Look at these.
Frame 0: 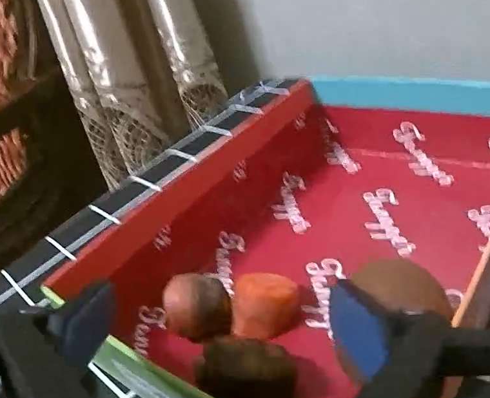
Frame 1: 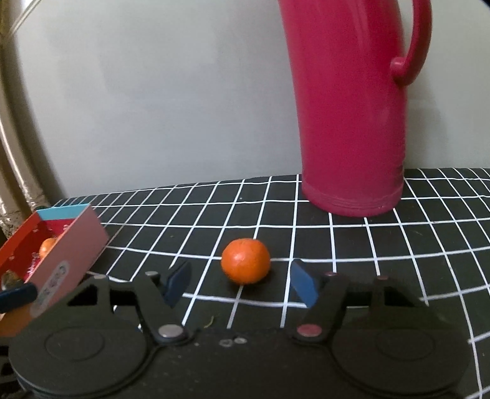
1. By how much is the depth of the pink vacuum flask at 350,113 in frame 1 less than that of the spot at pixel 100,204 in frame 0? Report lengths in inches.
8.3 in.
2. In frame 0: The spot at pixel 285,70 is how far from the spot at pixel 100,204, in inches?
12.7 in.
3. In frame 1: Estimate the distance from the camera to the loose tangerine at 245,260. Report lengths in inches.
6.8 in.
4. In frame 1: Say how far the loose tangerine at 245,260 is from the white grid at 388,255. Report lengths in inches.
5.1 in.
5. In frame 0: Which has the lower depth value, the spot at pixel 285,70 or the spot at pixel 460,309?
The spot at pixel 460,309.
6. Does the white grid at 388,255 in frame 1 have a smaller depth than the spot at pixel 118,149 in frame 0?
Yes.
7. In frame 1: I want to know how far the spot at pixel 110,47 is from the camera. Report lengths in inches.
11.8 in.
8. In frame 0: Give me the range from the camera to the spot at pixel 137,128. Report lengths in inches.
24.0 in.
